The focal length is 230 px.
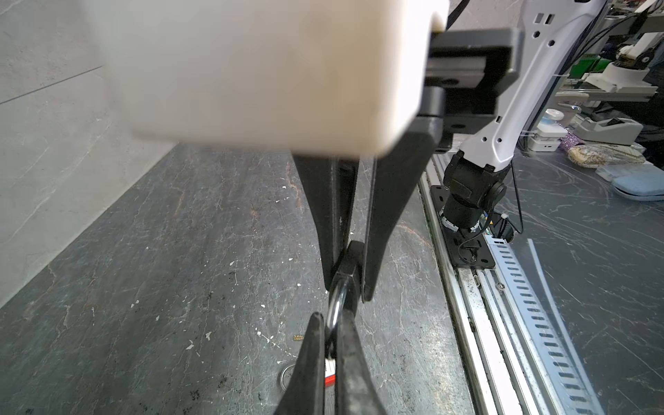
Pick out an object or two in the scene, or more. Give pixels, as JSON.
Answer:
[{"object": "small black padlock", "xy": [351, 260]}]

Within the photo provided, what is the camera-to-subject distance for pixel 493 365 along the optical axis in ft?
0.992

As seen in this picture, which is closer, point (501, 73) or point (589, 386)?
point (501, 73)

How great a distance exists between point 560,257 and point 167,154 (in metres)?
0.950

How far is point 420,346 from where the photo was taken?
31.9cm

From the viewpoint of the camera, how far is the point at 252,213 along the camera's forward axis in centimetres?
50.5

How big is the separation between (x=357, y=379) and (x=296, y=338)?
0.997ft

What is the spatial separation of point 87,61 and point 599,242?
3.520 ft

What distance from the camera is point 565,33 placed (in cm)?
25.4

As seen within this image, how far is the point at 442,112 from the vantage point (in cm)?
8.0

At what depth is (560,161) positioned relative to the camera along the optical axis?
0.602 m

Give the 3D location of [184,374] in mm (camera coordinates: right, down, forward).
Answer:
(-191, 216, 303)

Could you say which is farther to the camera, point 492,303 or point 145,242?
point 145,242

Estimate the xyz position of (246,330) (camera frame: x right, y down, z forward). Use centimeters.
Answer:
(-12.3, 18.2, 33.8)

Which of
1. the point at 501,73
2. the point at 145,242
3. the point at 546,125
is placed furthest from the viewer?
the point at 546,125

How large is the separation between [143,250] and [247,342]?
0.283 metres

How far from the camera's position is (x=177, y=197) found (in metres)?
0.547

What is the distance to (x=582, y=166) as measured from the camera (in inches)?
22.96
